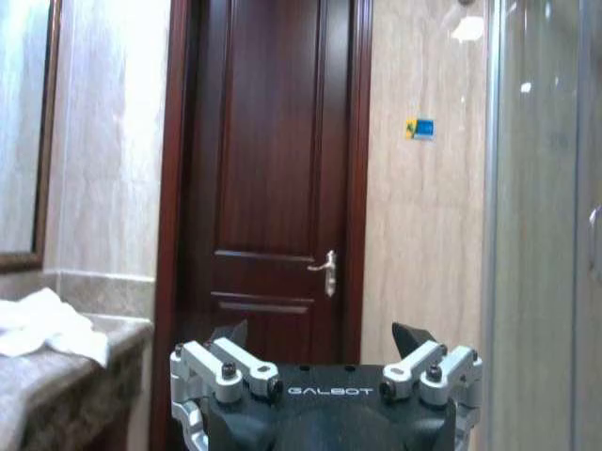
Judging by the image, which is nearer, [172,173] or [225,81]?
[172,173]

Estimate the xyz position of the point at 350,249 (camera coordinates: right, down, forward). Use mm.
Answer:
(190, 59, 1258)

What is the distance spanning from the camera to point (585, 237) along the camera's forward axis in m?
0.868

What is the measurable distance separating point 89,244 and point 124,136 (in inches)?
13.81

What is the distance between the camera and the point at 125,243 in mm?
1225

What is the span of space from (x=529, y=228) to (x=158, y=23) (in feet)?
5.409

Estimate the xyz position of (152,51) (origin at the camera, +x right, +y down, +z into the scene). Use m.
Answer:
(-0.619, -0.552, 1.257)

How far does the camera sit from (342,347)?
1.265 meters

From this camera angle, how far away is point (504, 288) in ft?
4.149

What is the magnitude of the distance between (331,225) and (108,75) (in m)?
1.030

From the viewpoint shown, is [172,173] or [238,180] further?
[238,180]

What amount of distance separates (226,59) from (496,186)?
1237mm

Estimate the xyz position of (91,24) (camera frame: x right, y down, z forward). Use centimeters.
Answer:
(-86.3, -62.8, 124.8)

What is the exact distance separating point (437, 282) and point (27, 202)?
5.444 ft

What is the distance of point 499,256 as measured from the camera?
127.2 centimetres

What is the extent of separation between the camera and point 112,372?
0.990m

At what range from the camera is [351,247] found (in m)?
1.255

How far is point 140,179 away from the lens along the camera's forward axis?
1238mm

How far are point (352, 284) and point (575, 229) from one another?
71.6 cm

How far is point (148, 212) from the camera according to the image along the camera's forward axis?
1235 mm

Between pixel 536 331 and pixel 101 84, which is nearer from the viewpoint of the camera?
pixel 536 331
